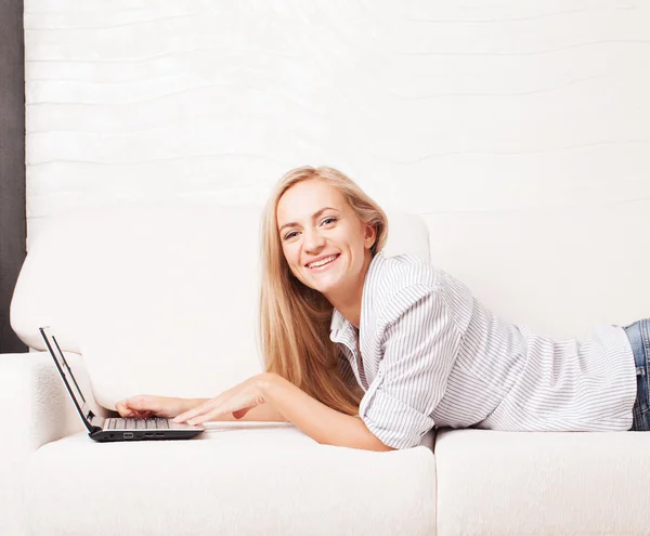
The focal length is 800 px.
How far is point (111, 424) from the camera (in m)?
1.55
